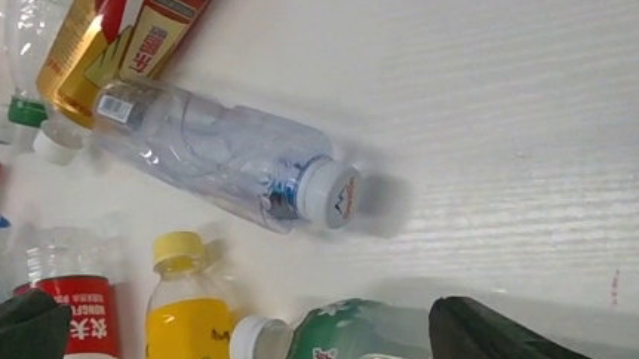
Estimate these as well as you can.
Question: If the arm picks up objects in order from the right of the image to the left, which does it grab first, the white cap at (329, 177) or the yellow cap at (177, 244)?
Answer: the white cap

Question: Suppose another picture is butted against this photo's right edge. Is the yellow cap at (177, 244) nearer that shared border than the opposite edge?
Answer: no

